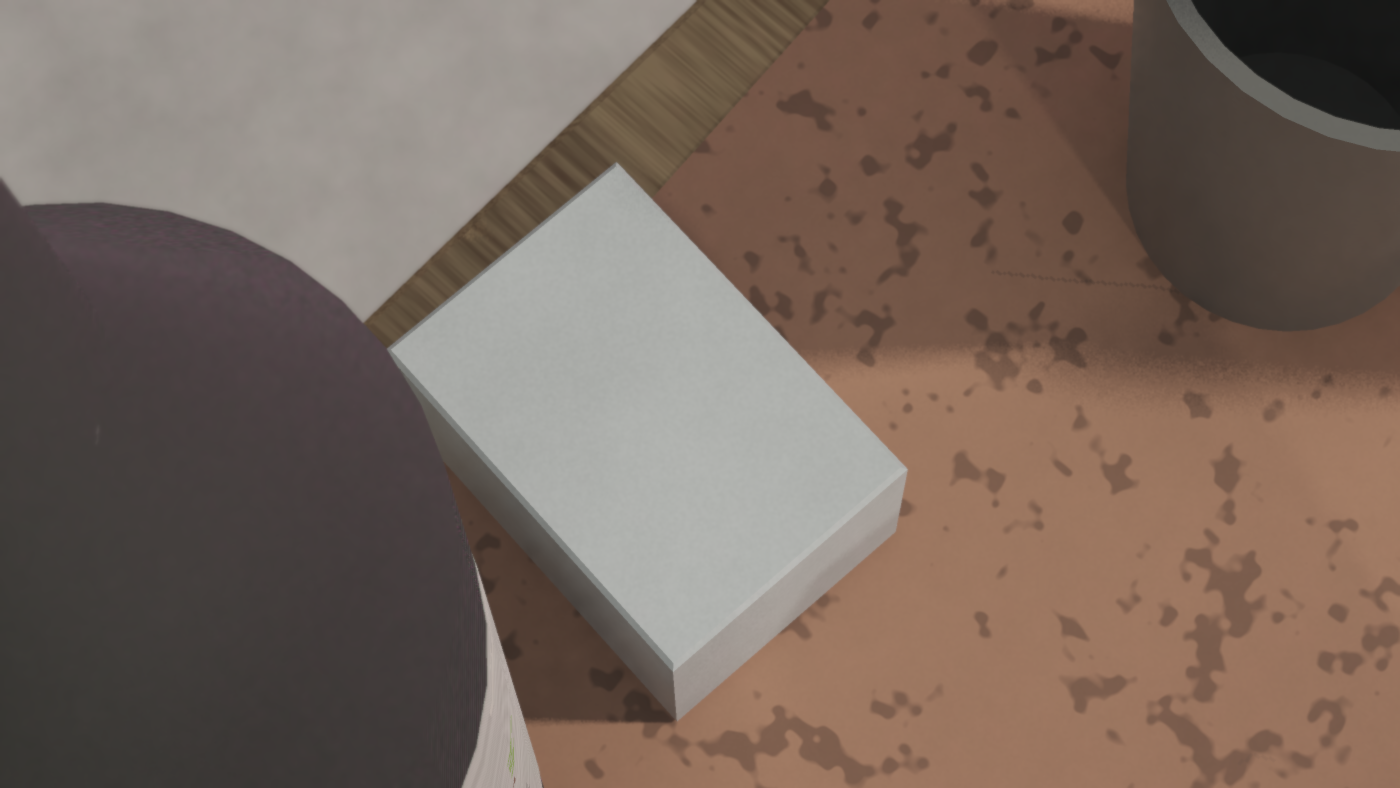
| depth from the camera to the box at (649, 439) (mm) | 442 |
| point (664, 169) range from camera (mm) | 495 |
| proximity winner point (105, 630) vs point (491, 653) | point (105, 630) |
